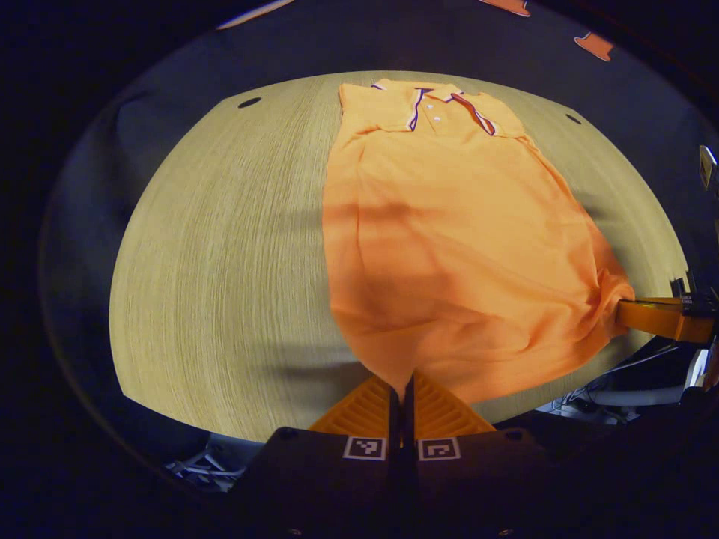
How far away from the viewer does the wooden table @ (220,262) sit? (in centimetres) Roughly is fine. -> 20 cm.
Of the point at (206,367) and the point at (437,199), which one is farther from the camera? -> The point at (437,199).
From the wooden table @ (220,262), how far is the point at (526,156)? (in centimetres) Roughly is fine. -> 40 cm.
